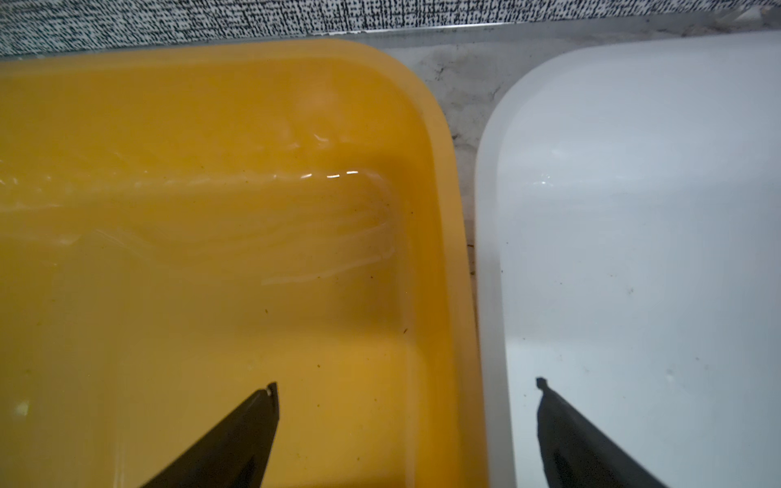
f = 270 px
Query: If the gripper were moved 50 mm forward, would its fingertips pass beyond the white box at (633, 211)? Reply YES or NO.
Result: NO
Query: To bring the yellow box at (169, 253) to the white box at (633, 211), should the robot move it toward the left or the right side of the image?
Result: right
